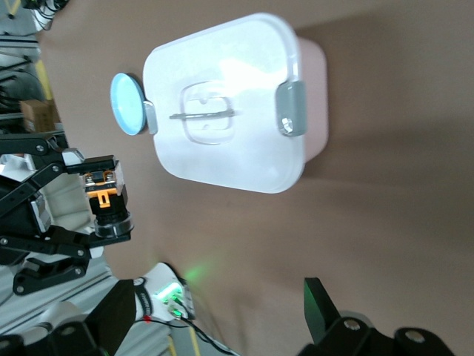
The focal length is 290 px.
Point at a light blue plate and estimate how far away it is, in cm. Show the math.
Location: (127, 98)
Opposite edges: (125, 74), (130, 134)
Apparent size = √((130 - 125)² + (134 - 74)²) = 60 px
Physical size ≈ 18.4 cm
Depth = focal length · physical size / apparent size = 290 · 18.4 / 60 = 88.9 cm
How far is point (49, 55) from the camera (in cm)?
124.2
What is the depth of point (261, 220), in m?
0.66
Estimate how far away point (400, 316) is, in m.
0.50
